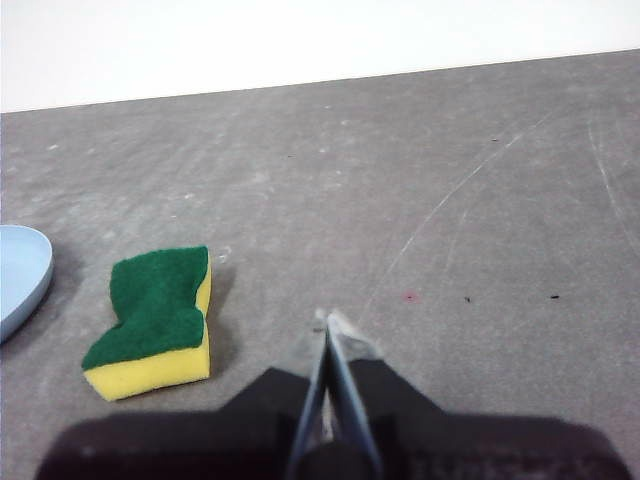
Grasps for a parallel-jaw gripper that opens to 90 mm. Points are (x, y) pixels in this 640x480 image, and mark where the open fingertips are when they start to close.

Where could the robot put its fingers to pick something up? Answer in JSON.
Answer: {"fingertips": [[103, 325], [228, 297]]}

